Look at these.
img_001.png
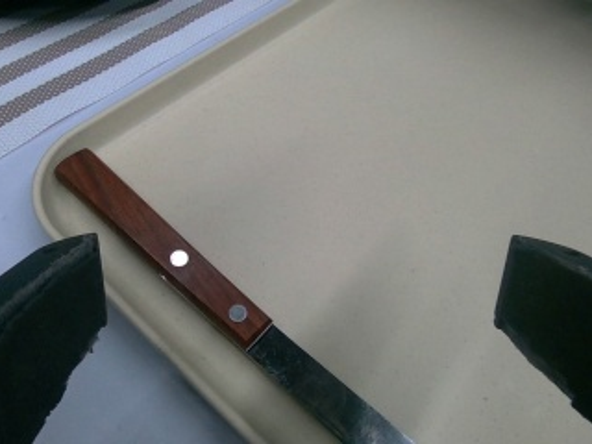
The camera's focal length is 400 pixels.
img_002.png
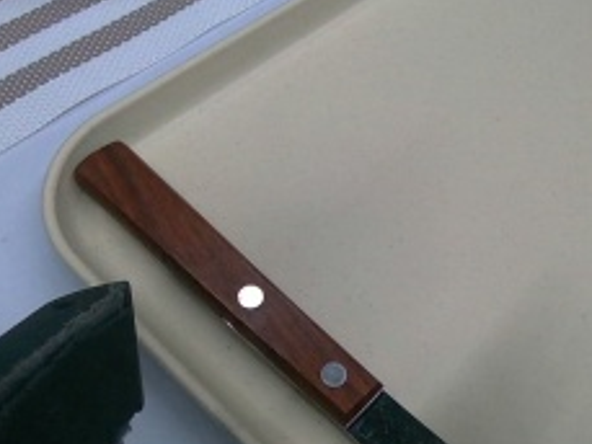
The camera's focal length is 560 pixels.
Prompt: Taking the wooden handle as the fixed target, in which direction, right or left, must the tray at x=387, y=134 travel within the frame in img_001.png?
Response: left

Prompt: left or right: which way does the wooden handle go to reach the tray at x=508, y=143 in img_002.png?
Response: right

